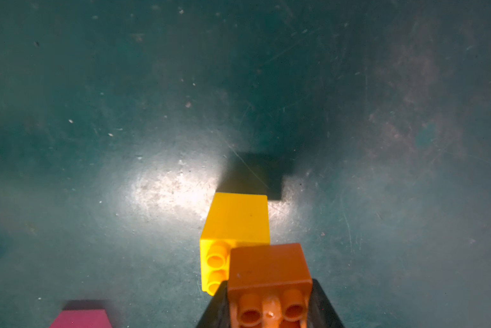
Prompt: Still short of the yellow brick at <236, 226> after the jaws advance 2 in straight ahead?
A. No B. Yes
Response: A.

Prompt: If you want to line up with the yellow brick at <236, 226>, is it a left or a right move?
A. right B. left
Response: B.

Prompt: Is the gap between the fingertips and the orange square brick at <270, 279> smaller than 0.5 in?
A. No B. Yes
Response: A.

